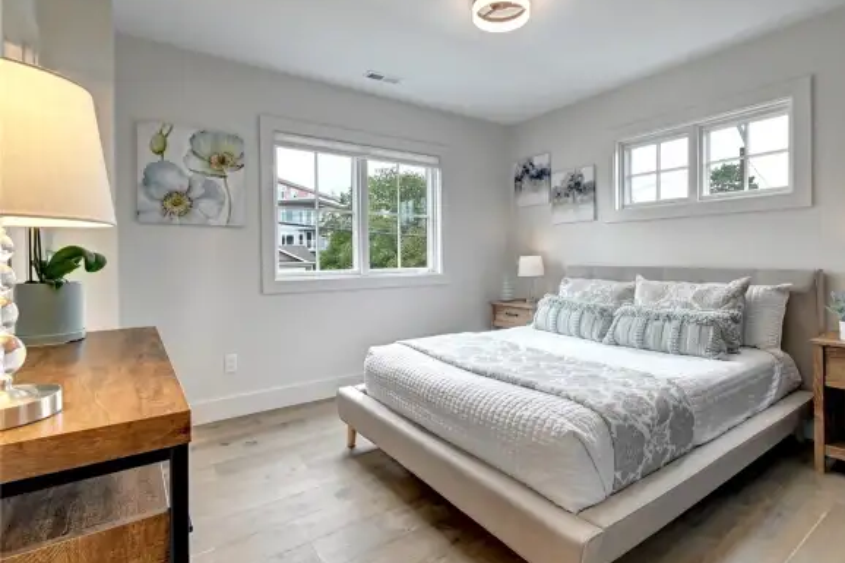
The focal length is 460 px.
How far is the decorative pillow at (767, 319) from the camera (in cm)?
269.7
